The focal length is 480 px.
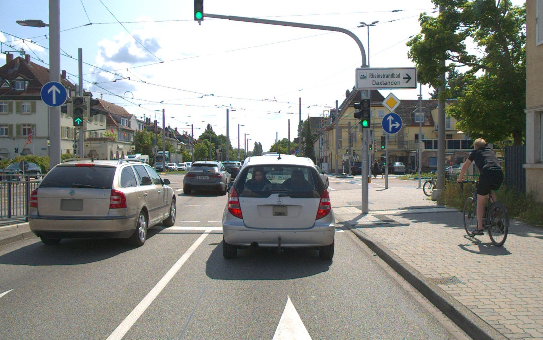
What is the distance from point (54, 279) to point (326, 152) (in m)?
68.3

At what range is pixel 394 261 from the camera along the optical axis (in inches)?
283

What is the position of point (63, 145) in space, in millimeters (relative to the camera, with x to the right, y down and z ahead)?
(-30330, -3437, 70093)

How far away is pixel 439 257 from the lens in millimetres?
7008

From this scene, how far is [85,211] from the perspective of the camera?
7.09m

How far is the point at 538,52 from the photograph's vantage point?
40.6ft

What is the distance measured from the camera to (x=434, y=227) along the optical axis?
33.2 ft

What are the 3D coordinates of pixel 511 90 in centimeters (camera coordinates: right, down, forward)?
(823, -260, 1621)

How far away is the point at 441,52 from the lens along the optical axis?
54.0 ft

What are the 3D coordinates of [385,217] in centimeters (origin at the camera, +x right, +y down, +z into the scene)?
(301, 119, 1259)

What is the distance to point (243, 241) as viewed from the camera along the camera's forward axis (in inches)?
267

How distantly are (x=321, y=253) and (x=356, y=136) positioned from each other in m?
60.0

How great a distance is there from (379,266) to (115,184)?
4.18 meters

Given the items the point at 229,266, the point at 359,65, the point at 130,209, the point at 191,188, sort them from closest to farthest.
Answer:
the point at 229,266, the point at 130,209, the point at 359,65, the point at 191,188

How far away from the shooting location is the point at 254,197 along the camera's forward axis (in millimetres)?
6840

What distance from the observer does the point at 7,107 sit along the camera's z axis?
66.0m

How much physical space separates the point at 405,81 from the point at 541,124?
12.3 feet

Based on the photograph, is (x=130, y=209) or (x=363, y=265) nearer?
(x=363, y=265)

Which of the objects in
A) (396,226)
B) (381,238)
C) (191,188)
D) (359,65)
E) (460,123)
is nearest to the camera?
(381,238)

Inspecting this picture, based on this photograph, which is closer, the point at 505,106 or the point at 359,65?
the point at 359,65

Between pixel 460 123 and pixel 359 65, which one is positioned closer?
pixel 359 65

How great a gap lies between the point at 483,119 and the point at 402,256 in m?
10.3

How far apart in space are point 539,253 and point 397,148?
60194 mm
